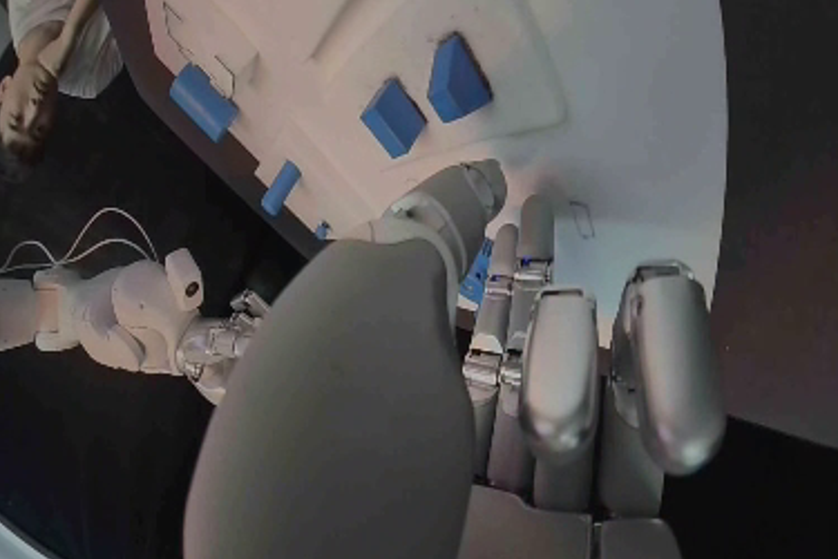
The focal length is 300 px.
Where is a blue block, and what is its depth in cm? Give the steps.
Location: (456, 90)
Opposite edges: (438, 50), (469, 112)
Apparent size = √((469 − 438)² + (112 − 50)²) = 69 px
Physical size ≈ 2.0 cm
Distance from the camera = focal length × physical size / apparent size = 300 × 2.0 / 69 = 8.7 cm
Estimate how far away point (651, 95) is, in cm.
6.8
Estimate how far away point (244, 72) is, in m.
0.150
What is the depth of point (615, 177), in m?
0.098
